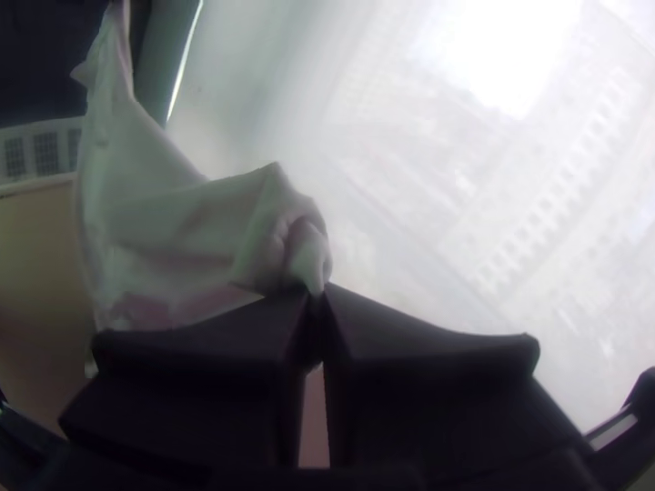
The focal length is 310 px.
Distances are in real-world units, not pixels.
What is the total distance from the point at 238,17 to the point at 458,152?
744mm

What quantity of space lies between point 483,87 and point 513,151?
0.13 m

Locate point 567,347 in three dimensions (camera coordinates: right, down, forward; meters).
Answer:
(0.521, 0.243, 0.508)

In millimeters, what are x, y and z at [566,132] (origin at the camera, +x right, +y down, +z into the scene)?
(431, -185, 410)

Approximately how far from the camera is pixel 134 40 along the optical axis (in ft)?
3.65

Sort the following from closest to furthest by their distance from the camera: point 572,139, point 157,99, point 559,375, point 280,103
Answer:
point 572,139 → point 559,375 → point 280,103 → point 157,99

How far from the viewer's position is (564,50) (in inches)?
13.77

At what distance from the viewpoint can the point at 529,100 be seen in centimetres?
43.1

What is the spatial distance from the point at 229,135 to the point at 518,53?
0.82 meters

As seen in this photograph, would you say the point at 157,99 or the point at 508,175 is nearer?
the point at 508,175

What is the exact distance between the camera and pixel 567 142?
0.42 metres

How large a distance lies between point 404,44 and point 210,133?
69.3cm

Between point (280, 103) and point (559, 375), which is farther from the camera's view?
point (280, 103)

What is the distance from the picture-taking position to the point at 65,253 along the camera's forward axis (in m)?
0.48

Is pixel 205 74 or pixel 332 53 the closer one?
pixel 332 53

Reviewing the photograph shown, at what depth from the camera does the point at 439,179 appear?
60.7 cm

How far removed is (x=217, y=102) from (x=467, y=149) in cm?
75.7

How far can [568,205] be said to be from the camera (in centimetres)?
45.5

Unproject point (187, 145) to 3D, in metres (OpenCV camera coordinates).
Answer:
(-0.522, -0.361, 1.039)

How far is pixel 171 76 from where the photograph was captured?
3.350 feet

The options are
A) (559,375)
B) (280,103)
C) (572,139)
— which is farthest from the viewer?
(280,103)

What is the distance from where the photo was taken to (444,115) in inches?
21.51

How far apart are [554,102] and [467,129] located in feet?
0.62
